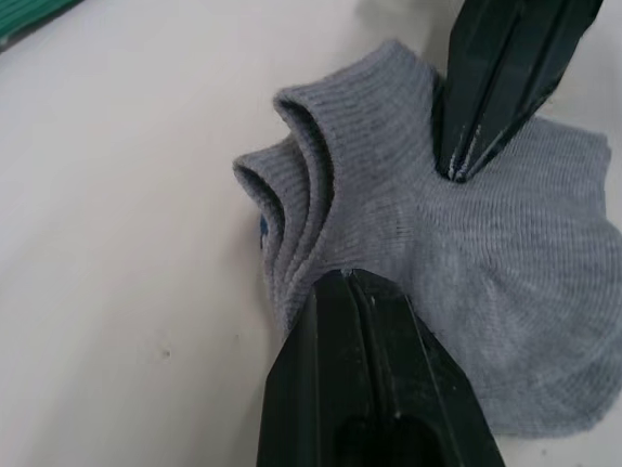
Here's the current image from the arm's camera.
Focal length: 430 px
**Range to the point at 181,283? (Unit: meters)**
About 0.109 m.

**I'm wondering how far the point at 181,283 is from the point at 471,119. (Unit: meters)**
approx 0.085 m

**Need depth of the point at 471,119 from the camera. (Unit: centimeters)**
About 10.9 cm from the camera.

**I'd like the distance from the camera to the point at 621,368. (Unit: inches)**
I'd say 3.4 in.

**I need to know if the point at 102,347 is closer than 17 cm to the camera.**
yes

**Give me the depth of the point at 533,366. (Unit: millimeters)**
Estimated at 87 mm.

